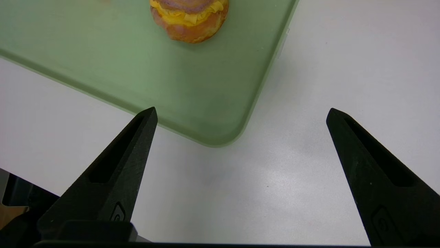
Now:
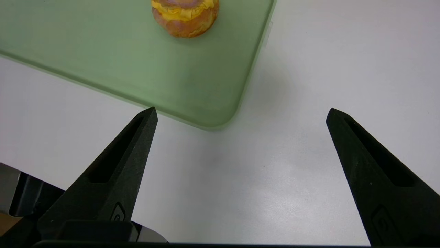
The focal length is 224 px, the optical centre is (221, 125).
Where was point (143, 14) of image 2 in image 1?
[140, 9]
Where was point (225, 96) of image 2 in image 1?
[231, 111]
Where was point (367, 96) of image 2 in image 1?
[389, 122]
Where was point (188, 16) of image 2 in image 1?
[193, 21]
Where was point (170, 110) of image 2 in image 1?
[169, 122]
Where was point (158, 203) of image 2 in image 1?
[155, 217]
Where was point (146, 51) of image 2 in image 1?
[144, 53]
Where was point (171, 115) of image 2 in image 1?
[170, 128]
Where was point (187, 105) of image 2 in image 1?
[188, 118]
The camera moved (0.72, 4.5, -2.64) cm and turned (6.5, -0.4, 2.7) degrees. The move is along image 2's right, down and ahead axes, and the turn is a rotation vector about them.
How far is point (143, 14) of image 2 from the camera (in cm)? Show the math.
Same point in image 1: (140, 9)
Lens distortion: small
Without the rotation = (140, 9) rotated by (-6.5, 0.4, -2.7) degrees = (141, 43)
Disparity in y = 43 − 14 = 29 px
Pixels from centre = 43 − 125 = -82 px
Depth = (focal length × move down − pixels from centre × move ahead) ÷ disparity = (224 × 4.5 − (-82) × (-2.64)) ÷ 29 = (1008 − 216.48) ÷ 29 = 791.52 ÷ 29 = 27.3 cm
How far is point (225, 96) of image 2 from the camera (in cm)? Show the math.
Same point in image 1: (231, 111)
Lens distortion: small
Without the rotation = (231, 111) rotated by (-6.5, 0.4, -2.7) degrees = (232, 136)
Disparity in y = 136 − 96 = 40 px
Pixels from centre = 136 − 125 = 11 px
Depth = (focal length × move down − pixels from centre × move ahead) ÷ disparity = (224 × 4.5 − 11 × (-2.64)) ÷ 40 = (1008 − (-29.04)) ÷ 40 = 1037.04 ÷ 40 = 25.9 cm
